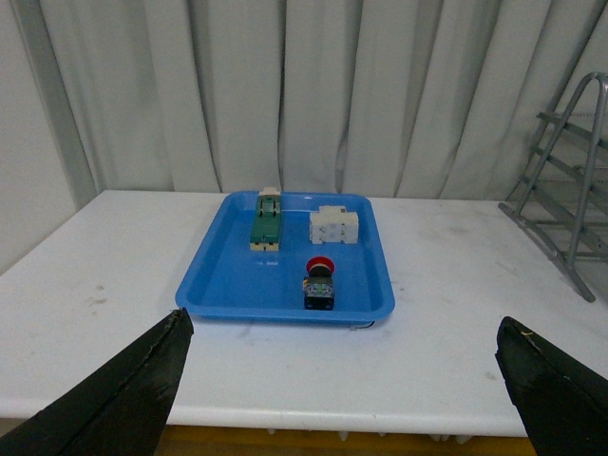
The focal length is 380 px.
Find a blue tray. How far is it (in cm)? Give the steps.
Pixel: (229, 286)
Edges: (197, 251), (385, 262)
Size in pixels = sqrt((385 - 197)**2 + (262 - 251)**2) = 188 px
Real size ~ 26.3 cm
Distance from the camera = focal length * real size / size in pixels = 380 * 26.3 / 188 = 53.2 cm
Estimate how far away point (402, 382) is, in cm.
39.1
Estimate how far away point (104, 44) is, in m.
0.598
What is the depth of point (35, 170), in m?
0.595
